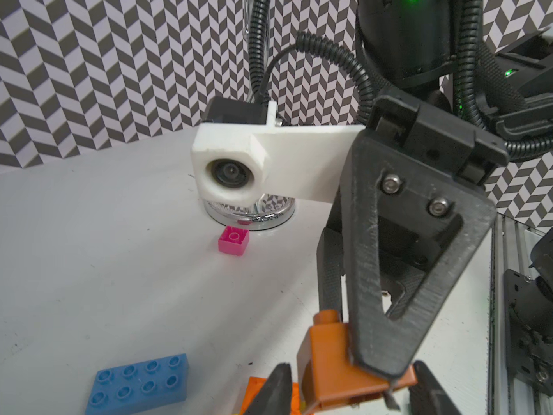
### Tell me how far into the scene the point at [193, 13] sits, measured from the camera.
Its depth is about 624 mm.

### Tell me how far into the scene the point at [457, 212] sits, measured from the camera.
Its depth is about 91 mm.

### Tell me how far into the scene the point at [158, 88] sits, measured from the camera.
Its depth is about 623 mm.

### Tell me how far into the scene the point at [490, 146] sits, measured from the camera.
Its depth is about 93 mm.

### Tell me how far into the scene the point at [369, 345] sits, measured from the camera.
Its depth is about 71 mm.

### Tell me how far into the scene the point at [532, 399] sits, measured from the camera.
Its depth is about 229 mm.

